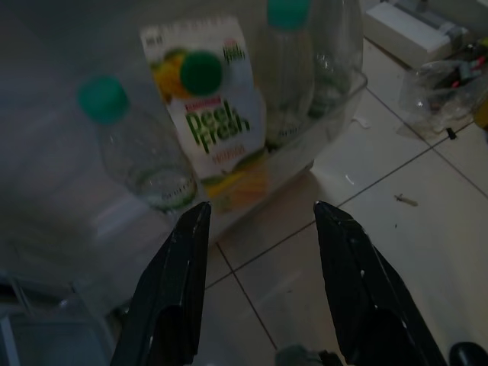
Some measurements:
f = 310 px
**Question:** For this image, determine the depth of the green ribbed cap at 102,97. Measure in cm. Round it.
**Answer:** ~17 cm

